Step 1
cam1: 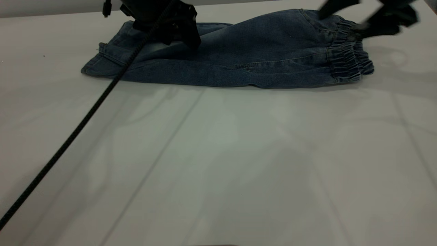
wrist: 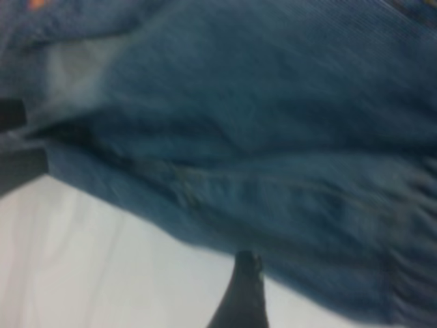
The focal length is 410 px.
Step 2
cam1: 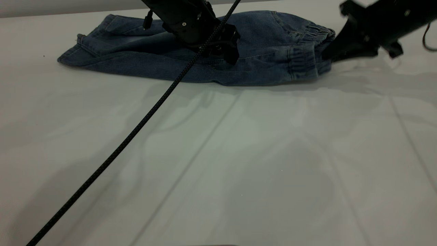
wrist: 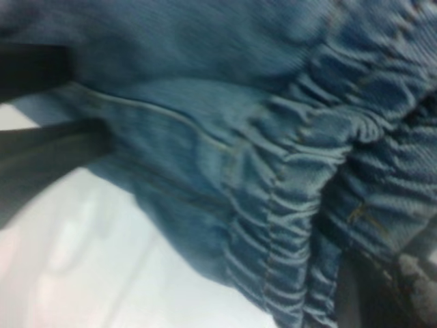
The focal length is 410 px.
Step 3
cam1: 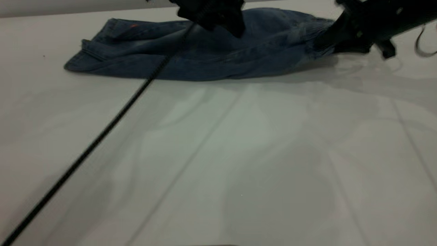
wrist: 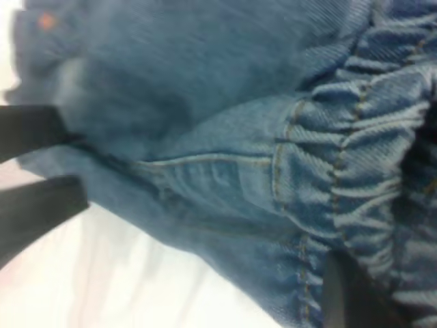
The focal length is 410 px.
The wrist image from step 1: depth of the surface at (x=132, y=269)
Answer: 36 centimeters
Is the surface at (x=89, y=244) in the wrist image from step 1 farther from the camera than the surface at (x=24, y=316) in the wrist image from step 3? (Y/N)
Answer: N
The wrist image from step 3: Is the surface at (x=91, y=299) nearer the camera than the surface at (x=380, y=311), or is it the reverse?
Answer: the surface at (x=380, y=311)
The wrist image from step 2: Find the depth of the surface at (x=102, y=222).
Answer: 33 centimeters
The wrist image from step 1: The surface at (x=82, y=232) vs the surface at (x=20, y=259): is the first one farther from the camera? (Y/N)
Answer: N
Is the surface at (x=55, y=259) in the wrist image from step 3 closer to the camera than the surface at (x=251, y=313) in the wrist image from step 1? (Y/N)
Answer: N
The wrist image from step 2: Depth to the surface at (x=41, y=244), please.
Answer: 40 centimeters
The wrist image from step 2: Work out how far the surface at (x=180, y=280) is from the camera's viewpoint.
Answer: 27 centimeters
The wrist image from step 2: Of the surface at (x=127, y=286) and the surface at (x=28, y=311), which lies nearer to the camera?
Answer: the surface at (x=127, y=286)
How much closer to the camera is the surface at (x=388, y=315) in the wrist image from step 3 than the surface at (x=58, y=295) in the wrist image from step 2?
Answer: 29 centimeters
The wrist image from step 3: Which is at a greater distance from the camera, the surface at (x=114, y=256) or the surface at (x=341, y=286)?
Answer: the surface at (x=114, y=256)
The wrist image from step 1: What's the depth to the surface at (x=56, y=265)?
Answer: 43 centimeters
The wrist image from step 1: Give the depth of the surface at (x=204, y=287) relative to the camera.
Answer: 31 centimeters
